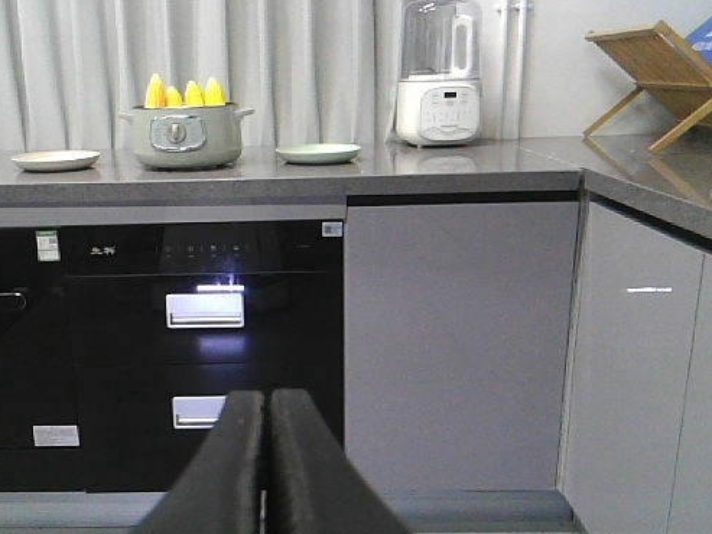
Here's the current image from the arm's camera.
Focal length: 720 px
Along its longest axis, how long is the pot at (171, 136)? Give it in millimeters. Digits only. 237
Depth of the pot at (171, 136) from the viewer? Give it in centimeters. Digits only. 150.7
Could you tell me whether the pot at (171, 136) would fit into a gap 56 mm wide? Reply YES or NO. NO
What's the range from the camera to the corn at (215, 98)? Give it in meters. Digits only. 1.649
